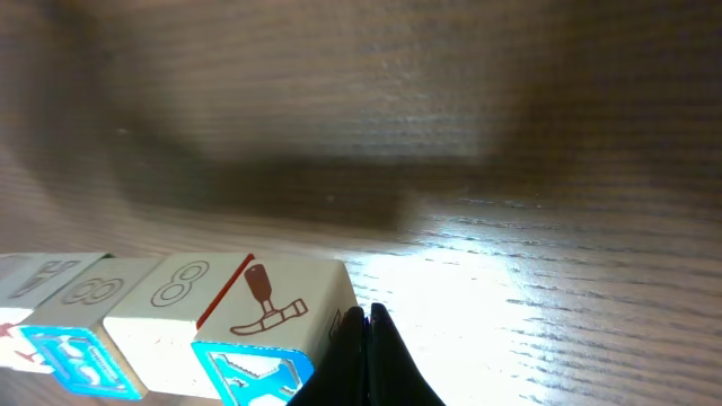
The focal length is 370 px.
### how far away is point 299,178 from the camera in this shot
about 0.143 metres

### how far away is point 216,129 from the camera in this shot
about 0.154 metres

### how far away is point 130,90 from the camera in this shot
about 0.169 metres

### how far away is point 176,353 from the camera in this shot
about 0.096 metres

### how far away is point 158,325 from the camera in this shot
about 0.094 metres

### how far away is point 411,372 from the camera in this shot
about 0.061 metres

